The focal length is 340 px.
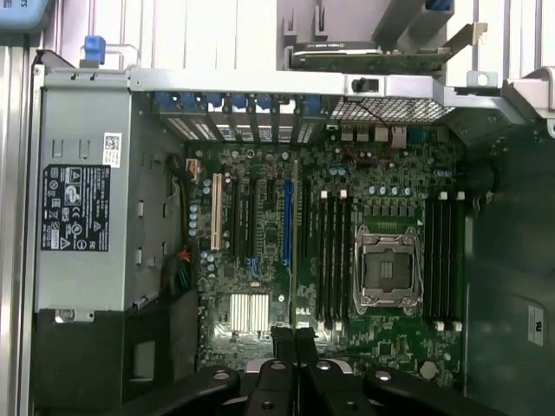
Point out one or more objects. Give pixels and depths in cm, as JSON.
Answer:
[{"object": "CPU socket", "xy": [387, 269], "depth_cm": 39.2}]

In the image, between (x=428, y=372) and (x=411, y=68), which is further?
(x=428, y=372)

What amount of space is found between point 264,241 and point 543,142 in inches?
10.88

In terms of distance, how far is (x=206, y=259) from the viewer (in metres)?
0.391

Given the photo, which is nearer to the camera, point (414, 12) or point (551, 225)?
point (551, 225)

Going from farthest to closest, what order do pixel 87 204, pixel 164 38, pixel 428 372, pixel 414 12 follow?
pixel 164 38 > pixel 428 372 > pixel 414 12 > pixel 87 204

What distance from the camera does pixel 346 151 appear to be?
39.7 cm

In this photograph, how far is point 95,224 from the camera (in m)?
0.250

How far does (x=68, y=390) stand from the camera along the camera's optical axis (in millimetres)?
246

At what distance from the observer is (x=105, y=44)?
0.261 m

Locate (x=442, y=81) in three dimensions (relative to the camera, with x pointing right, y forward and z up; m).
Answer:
(0.206, 0.420, 0.163)

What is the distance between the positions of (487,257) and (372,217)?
0.410ft

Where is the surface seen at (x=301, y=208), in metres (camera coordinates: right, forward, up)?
(0.028, 0.396, 0.004)

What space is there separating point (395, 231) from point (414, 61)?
7.23 inches

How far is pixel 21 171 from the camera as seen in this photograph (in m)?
0.411

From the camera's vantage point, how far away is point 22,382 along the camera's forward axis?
39.9 cm

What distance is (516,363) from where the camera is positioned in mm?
304

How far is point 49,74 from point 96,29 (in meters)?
0.220
